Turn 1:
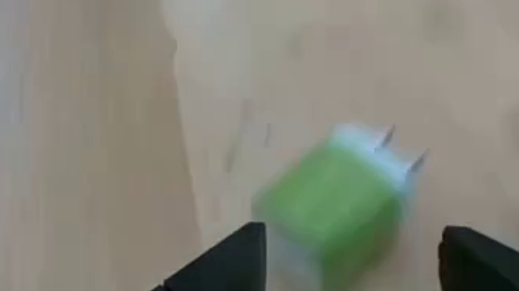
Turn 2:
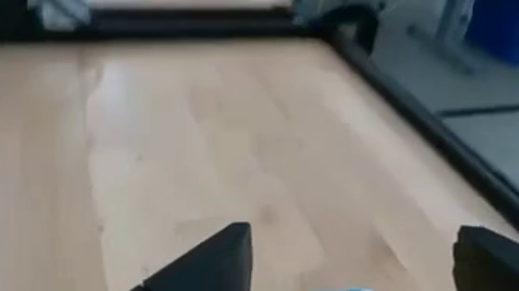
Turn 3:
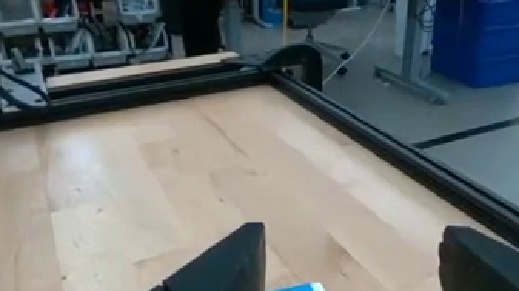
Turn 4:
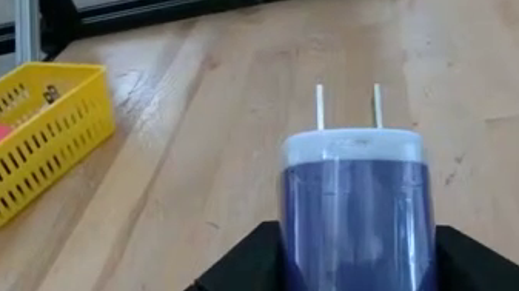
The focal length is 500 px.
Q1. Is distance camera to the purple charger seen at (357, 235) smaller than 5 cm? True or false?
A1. False.

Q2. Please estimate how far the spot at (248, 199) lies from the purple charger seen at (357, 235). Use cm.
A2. 24.6 cm.

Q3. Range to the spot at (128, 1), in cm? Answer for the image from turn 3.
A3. 219.0 cm.

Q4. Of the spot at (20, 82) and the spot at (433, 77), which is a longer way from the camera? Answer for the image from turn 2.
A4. The spot at (433, 77).

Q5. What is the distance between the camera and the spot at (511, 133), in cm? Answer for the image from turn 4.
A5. 30.8 cm.

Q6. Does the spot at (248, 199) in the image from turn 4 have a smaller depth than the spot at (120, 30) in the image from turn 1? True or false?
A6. False.

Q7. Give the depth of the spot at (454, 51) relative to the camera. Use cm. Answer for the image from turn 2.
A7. 302.3 cm.

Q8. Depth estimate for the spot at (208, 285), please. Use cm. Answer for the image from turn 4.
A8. 7.5 cm.

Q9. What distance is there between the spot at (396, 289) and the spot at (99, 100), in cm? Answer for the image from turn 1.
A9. 12.4 cm.

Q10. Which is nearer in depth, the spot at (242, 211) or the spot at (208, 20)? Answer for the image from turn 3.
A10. The spot at (242, 211).

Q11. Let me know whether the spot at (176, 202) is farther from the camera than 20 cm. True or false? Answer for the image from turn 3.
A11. True.

